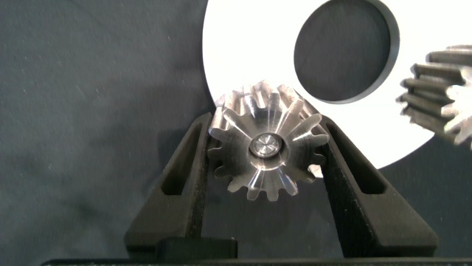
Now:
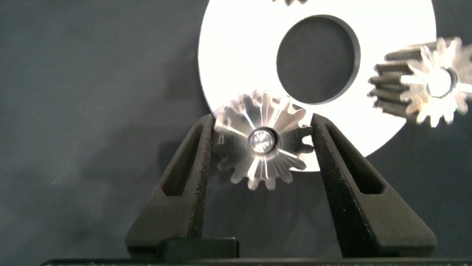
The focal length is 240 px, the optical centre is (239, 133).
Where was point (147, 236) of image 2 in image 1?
on the gripper
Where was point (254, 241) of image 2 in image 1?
[257, 238]
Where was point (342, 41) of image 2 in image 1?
[378, 28]
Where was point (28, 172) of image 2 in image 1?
[23, 154]
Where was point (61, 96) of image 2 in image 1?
[53, 76]
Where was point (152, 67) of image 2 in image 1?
[153, 48]
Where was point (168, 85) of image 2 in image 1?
[171, 70]
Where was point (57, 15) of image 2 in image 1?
out of view
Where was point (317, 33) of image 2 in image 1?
[349, 17]
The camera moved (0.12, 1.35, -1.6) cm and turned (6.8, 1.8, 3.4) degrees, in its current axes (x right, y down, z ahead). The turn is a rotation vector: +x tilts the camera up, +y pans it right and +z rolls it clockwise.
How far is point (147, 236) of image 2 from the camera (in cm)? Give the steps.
Match in image 1: it moves with the camera, so can't triangulate
Estimated depth ≈ 6.4 cm
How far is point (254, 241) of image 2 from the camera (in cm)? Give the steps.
Match in image 1: (257, 238)
Lens distortion: small
Corrected for the turn = (257, 238) rotated by (-6.8, -1.8, -3.4) degrees = (258, 273)
Parallax in y = 273 − 241 = 32 px
Pixels from centre = 273 − 133 = 140 px
Depth = (focal length × move down − pixels from centre × move ahead) / parallax = (240 × 1.35 − 140 × (-1.6)) / 32 = (324 − (-224)) / 32 = 548 / 32 = 17.1 cm
